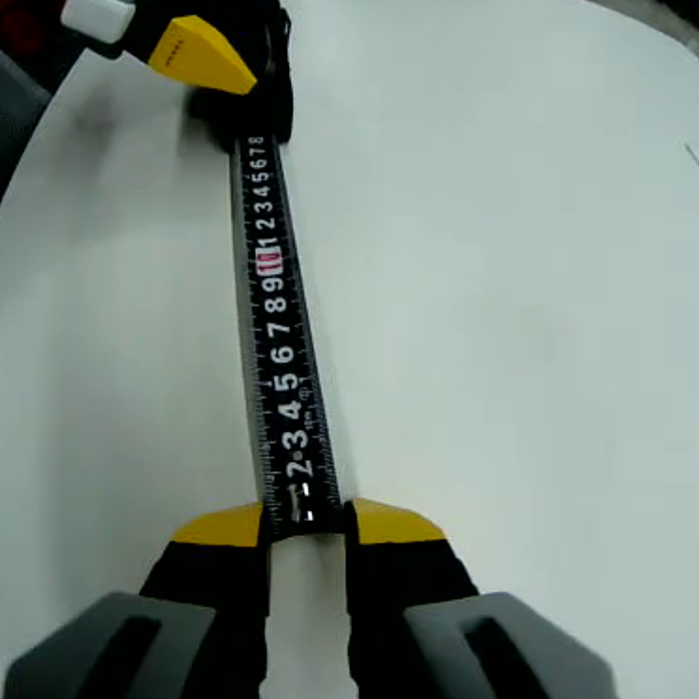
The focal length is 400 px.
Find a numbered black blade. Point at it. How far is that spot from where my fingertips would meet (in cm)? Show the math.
Where the fingertips would meet: pixel (322, 496), depth: about 12.5 cm
Numbered black blade: pixel (290, 429), depth: about 12.0 cm
Forward = object depth - fingertip depth = 12.0 - 12.5 = -0.5 cm
Right of the fingertips: about -1.0 cm
Down from the fingertips: about -2.6 cm
Total distance = sqrt(forward^2 + right^2 + down^2) = sqrt((-0.5)^2 + (-1.0)^2 + (-2.6)^2) = 2.8 cm
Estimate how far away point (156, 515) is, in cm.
12.6
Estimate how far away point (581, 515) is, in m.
0.116
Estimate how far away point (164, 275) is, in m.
0.172
